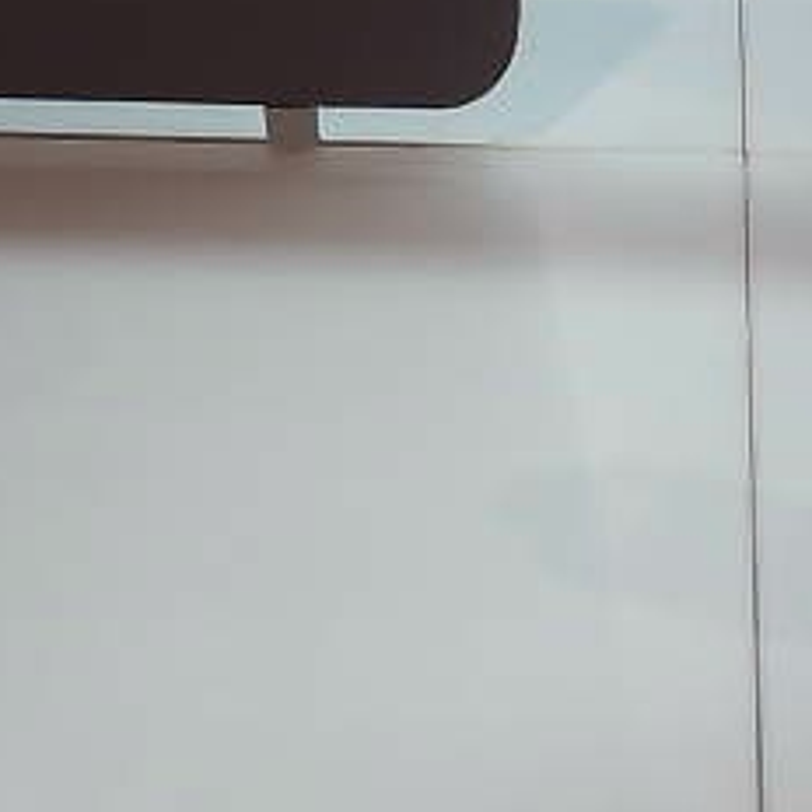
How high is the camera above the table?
292 millimeters
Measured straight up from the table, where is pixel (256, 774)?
0 millimeters
